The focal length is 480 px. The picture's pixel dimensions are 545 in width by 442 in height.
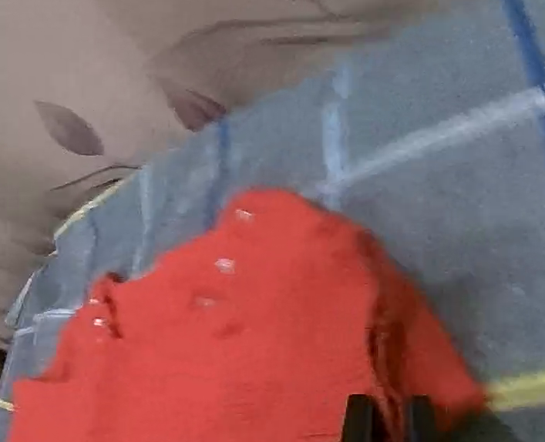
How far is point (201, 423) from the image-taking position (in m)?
0.174

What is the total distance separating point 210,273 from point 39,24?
23.4 centimetres

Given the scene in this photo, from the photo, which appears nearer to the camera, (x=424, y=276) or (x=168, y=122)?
(x=424, y=276)

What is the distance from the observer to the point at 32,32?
0.310 meters

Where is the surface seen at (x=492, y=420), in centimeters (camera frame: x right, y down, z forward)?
(5.9, 5.4, 11.1)

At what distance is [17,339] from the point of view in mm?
623

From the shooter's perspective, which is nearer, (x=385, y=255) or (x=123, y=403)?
(x=385, y=255)

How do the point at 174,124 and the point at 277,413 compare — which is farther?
the point at 174,124

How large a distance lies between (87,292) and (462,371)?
1.262 feet

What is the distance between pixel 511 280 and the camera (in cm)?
13.0

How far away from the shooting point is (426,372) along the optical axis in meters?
0.121

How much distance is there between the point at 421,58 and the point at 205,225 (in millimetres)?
162

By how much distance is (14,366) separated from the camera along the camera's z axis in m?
0.576

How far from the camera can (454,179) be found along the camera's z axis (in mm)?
168

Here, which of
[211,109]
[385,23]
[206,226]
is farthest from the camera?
[211,109]

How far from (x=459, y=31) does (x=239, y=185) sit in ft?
0.498

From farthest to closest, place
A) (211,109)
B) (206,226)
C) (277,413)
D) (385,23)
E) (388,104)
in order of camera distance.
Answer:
(211,109)
(206,226)
(385,23)
(388,104)
(277,413)

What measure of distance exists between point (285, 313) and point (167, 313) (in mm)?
112

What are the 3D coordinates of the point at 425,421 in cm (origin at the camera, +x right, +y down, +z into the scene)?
(3.3, 4.5, 9.5)

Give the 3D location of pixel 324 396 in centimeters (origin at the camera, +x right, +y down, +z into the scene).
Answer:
(1.5, 5.3, 13.7)

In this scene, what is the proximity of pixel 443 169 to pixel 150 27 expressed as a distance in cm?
21.7

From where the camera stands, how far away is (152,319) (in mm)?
274

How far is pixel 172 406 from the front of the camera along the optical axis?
19.8 centimetres
